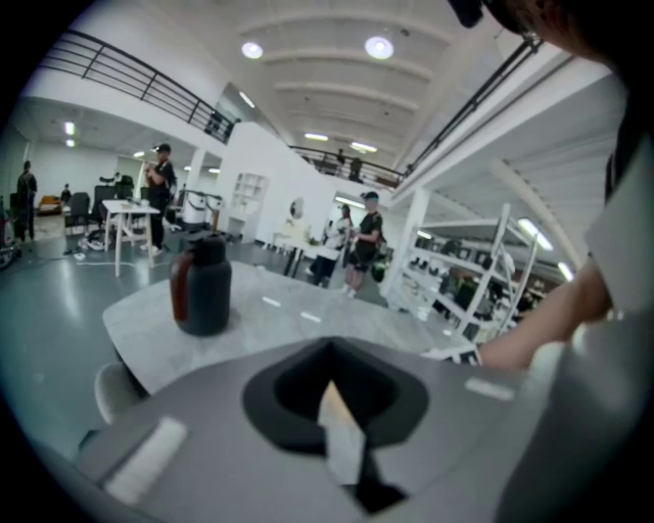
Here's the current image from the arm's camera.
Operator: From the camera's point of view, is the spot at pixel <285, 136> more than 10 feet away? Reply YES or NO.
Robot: YES
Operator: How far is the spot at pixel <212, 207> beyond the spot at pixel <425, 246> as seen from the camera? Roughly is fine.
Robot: 4 feet
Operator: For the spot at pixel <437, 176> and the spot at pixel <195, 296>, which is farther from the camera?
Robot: the spot at pixel <437, 176>
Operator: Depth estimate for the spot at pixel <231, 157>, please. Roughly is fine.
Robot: 12 feet
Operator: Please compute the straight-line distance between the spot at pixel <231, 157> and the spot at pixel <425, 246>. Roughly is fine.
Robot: 18 feet
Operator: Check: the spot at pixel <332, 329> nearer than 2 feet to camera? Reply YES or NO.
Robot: YES
